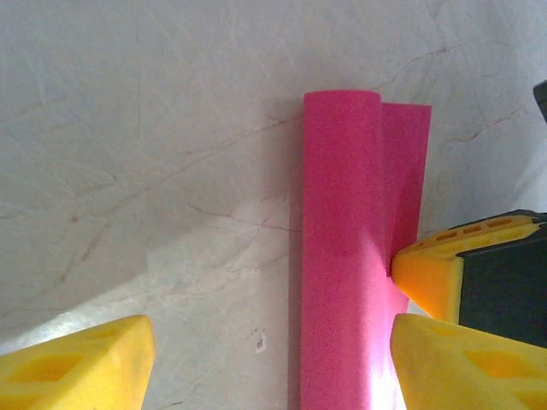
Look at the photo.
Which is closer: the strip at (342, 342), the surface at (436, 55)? strip at (342, 342)
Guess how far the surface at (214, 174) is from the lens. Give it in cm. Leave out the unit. 11.7
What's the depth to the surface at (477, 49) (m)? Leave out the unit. 0.171
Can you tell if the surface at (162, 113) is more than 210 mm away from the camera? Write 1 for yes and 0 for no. 0
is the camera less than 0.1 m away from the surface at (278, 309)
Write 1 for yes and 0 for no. 0
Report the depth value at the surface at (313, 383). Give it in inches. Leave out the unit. 5.4
